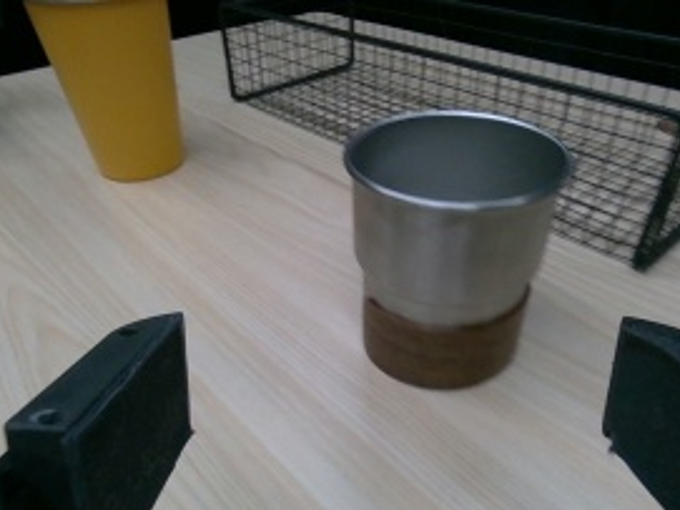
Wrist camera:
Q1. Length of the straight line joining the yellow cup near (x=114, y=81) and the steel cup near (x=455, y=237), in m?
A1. They're about 0.252 metres apart.

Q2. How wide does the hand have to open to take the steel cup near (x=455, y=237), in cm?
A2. Best guess: 6.5 centimetres.

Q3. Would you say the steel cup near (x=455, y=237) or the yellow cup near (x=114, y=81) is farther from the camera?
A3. The yellow cup is further.

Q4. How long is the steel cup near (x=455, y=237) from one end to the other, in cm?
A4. My estimate is 11.0 centimetres.

